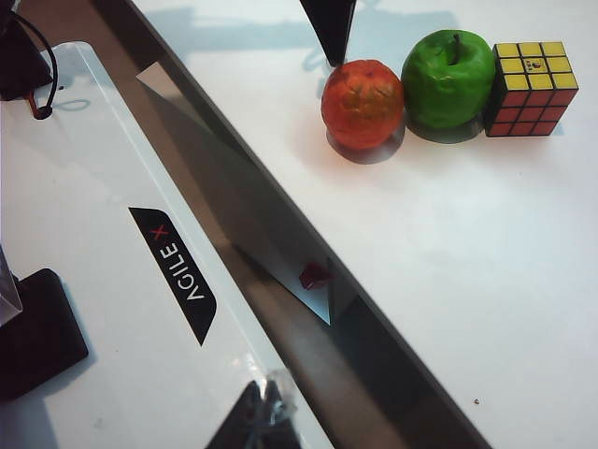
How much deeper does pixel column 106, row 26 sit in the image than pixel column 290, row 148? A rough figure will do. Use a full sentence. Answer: Compared with pixel column 290, row 148, pixel column 106, row 26 is farther from the lens by 125 cm.
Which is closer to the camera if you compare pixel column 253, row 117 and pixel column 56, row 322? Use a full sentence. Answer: The nearer to the camera, of pixel column 253, row 117 and pixel column 56, row 322, is pixel column 56, row 322.
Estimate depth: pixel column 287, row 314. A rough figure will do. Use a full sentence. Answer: From where the picture was taken, pixel column 287, row 314 is about 109 cm away.
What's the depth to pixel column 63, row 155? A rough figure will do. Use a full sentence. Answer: Looking through the camera, pixel column 63, row 155 is about 43 cm away.
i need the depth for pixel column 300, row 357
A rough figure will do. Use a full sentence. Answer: The distance between the lens and pixel column 300, row 357 is 104 cm.
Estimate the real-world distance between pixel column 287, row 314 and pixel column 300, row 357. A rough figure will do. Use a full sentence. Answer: Pixel column 287, row 314 and pixel column 300, row 357 are 11 cm apart.
